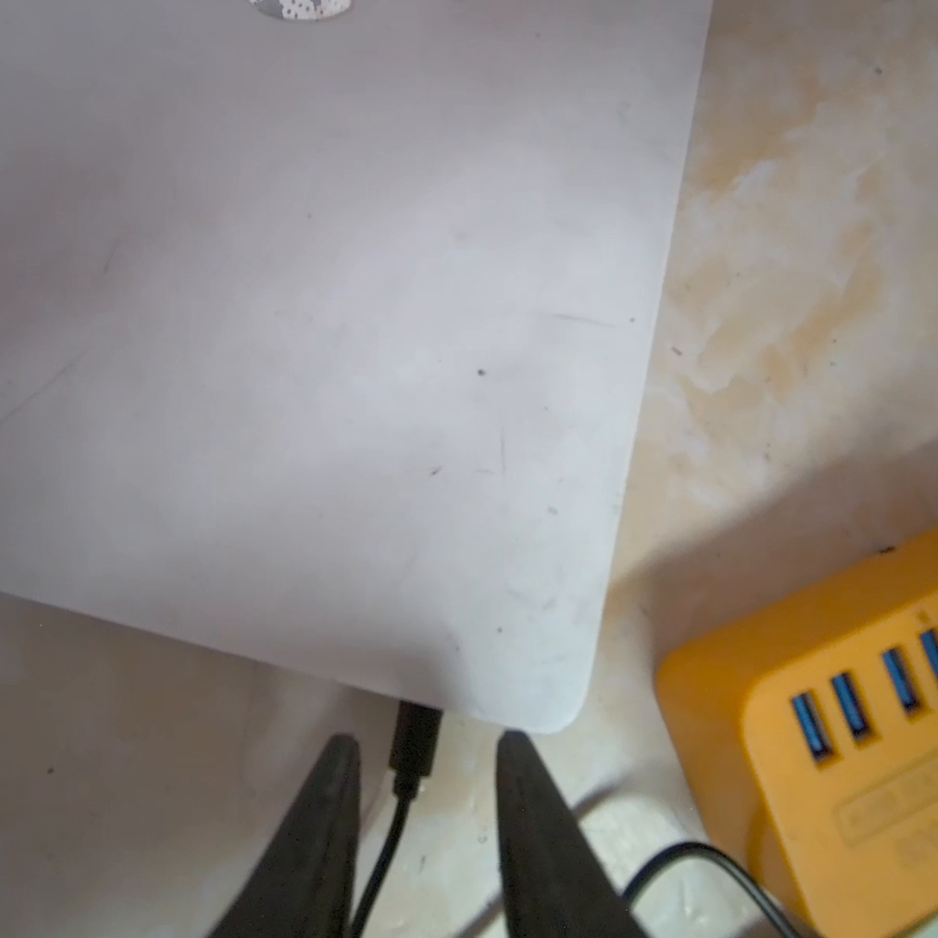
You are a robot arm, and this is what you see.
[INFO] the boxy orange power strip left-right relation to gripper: Right.
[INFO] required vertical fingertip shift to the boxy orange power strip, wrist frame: Down by 0.3 in.
